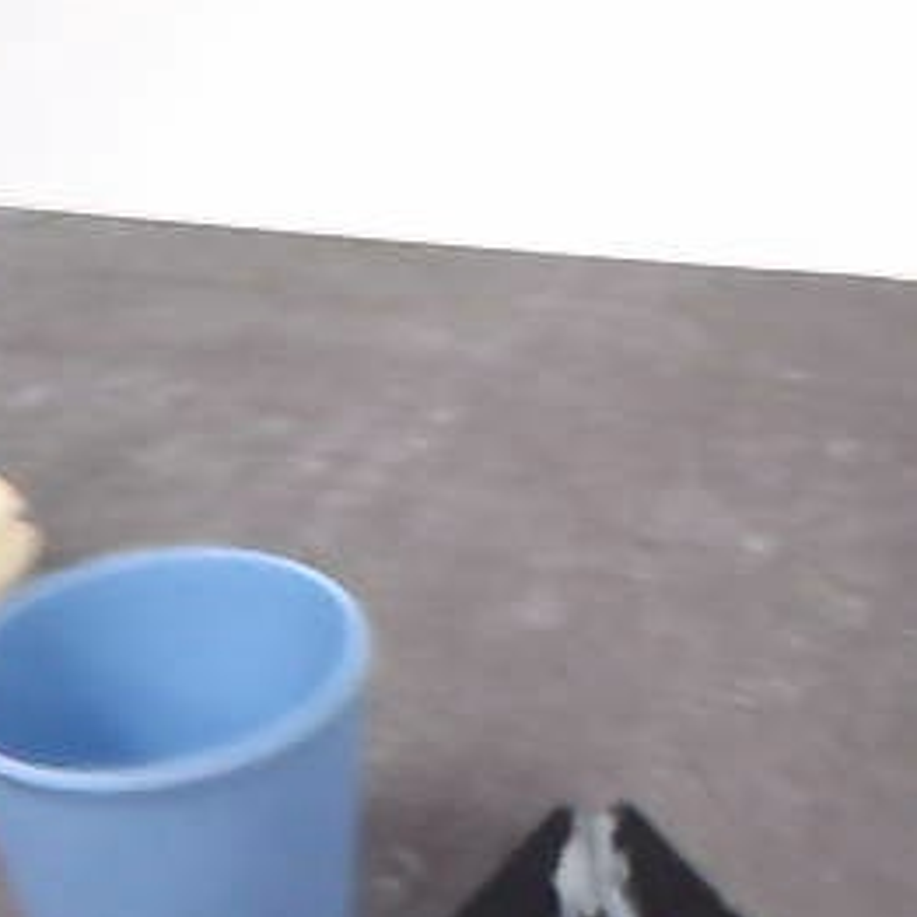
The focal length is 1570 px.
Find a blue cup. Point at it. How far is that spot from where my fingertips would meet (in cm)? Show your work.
Where the fingertips would meet: at (593, 846), depth ≈ 13.4 cm
Blue cup: at (152, 719), depth ≈ 35.7 cm
Ahead = object depth − fingertip depth = 35.7 − 13.4 = 22.3 cm
Right of the fingertips ≈ -10.0 cm
Down from the fingertips ≈ 1.4 cm
Distance = √(ahead² + right² + down²) = √(22.3² + (-10.0)² + 1.4²) = 24.5 cm
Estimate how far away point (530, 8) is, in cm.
75.7
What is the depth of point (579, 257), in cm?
80.6
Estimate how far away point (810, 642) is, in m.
0.50
